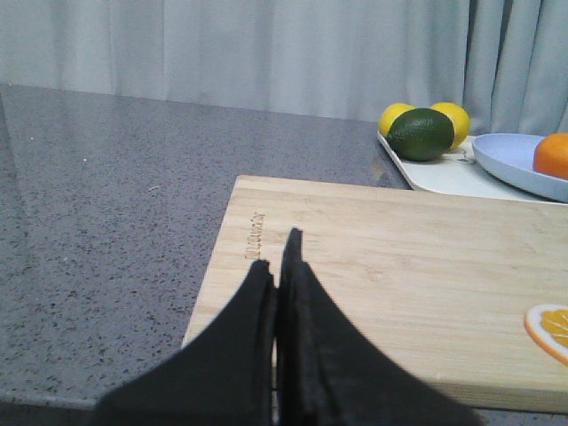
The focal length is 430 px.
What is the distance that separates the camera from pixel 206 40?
73.1 centimetres

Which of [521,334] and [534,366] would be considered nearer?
[534,366]

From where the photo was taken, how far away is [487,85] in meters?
0.748

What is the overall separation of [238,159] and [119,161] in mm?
130

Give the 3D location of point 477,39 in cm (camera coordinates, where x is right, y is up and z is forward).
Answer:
(31.5, 25.1, 71.7)

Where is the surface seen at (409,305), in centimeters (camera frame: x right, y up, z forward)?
(7.1, -6.4, 24.7)

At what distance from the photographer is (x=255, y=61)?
2.446 feet

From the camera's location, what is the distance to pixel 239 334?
7.9cm

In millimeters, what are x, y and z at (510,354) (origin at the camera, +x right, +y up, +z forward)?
(113, -81, 219)

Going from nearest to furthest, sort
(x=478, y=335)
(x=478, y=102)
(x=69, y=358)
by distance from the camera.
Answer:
1. (x=69, y=358)
2. (x=478, y=335)
3. (x=478, y=102)

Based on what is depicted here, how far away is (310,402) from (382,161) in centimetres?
51.2

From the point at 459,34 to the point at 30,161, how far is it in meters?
0.636

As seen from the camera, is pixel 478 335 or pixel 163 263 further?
pixel 163 263

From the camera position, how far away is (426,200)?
1.320 ft

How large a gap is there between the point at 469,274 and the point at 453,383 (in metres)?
0.102

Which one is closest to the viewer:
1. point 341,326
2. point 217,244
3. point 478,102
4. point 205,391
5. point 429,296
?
point 205,391

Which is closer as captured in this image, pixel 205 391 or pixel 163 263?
pixel 205 391

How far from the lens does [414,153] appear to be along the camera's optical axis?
54.2 centimetres

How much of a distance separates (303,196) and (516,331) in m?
0.194

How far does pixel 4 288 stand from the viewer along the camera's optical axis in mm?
253

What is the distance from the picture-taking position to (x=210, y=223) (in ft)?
1.159

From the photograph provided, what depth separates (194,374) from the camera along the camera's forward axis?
0.064 meters

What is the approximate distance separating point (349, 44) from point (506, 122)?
31.3cm
